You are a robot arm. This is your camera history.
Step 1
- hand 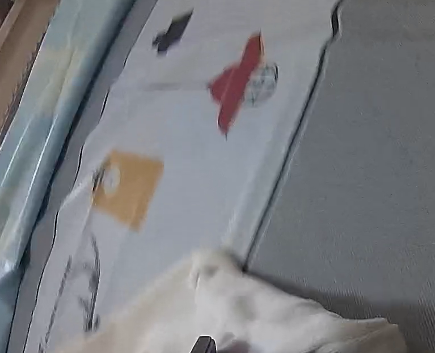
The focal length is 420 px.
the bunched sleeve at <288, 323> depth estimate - 5.5 inches.
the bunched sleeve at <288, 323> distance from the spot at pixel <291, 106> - 5.7 inches.
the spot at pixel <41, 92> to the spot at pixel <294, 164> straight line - 24.6 inches.
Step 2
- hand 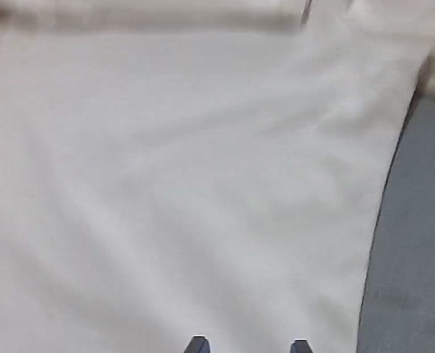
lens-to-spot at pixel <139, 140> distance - 11.5 inches.
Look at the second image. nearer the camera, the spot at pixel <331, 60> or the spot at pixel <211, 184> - The spot at pixel <211, 184>.
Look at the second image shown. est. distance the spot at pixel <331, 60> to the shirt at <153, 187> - 6.5 inches.
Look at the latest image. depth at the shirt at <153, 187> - 10.6 inches.
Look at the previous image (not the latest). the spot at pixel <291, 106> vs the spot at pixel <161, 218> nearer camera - The spot at pixel <291, 106>.
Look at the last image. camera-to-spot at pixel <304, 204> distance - 9.7 inches.
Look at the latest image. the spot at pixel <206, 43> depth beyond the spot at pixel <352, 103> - 2.3 inches.
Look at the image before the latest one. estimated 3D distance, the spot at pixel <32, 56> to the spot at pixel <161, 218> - 40.1 inches.
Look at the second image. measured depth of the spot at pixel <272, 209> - 9.8 inches.
